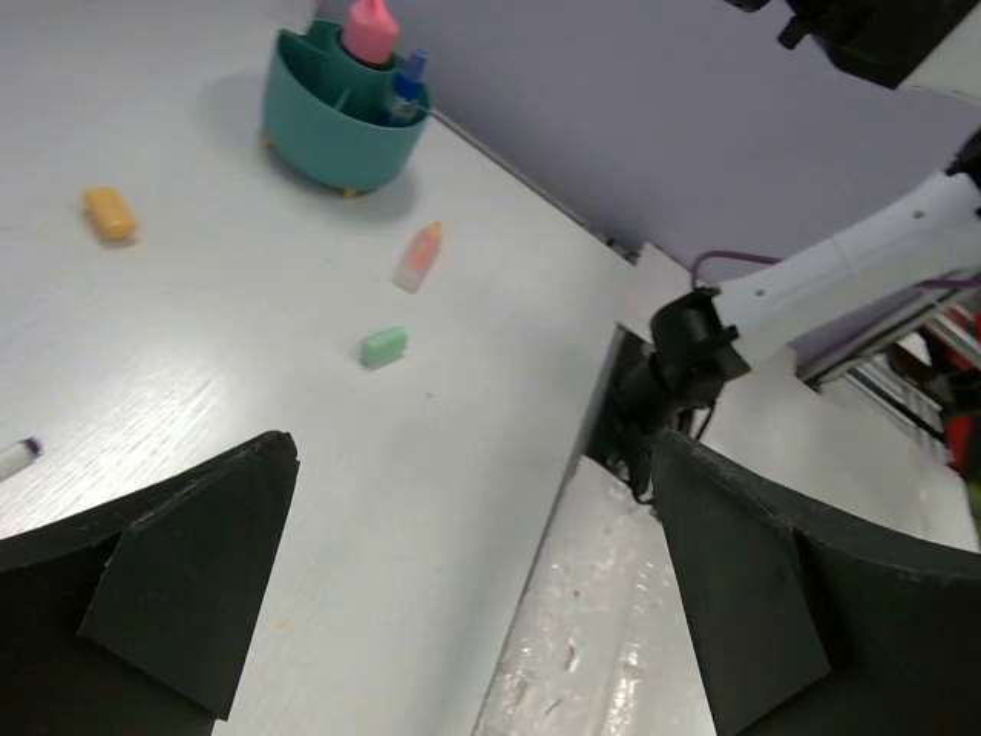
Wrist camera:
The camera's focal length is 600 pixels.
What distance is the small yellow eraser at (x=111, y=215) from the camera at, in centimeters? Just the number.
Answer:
44
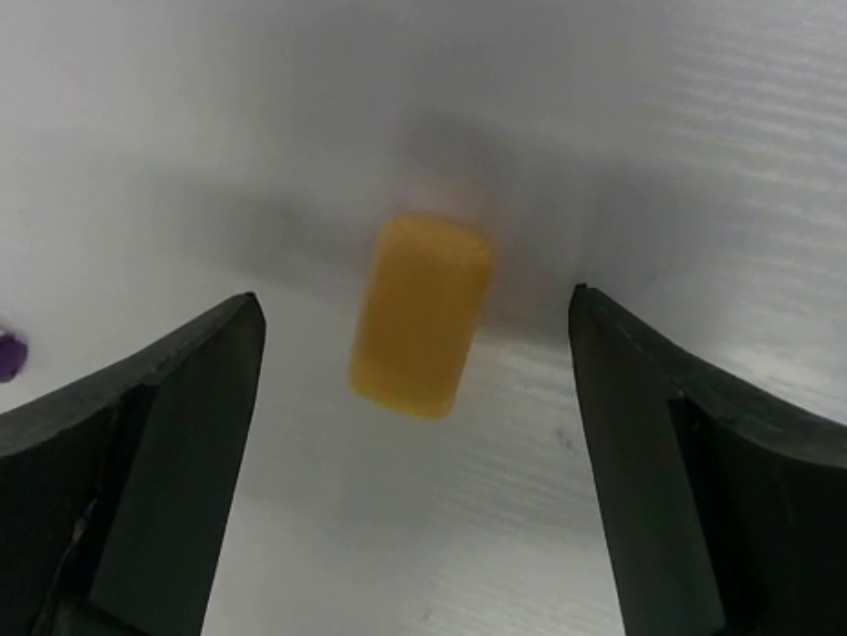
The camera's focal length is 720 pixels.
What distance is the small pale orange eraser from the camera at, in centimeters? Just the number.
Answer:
15
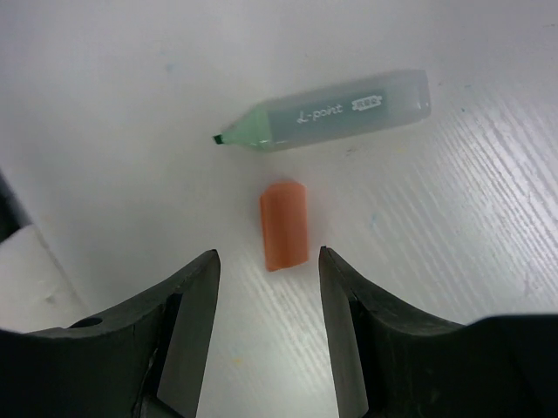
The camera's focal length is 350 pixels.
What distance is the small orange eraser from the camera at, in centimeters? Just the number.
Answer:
16
